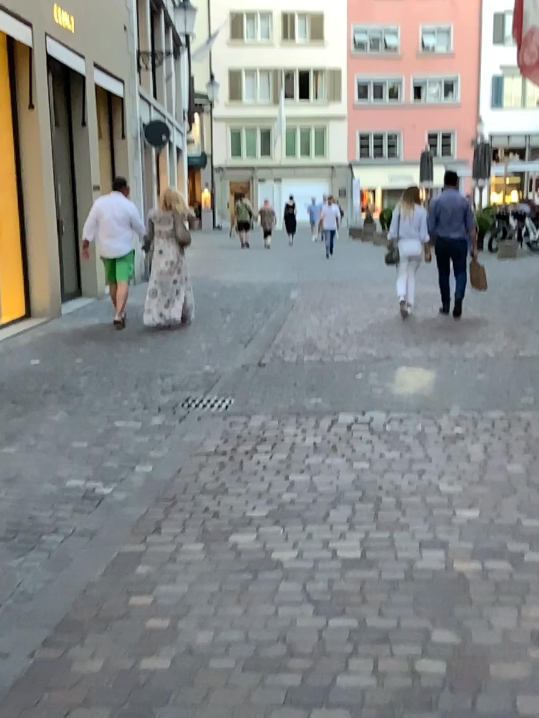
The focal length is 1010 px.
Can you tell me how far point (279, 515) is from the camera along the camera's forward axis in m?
4.26

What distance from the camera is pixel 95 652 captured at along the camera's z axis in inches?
120

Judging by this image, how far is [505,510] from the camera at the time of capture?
4.18m

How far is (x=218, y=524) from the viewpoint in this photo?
4.18 meters

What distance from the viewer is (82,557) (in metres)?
3.89

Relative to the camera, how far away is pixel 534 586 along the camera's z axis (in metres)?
3.42

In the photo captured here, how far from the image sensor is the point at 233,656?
2959 mm

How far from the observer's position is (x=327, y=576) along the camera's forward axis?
140 inches
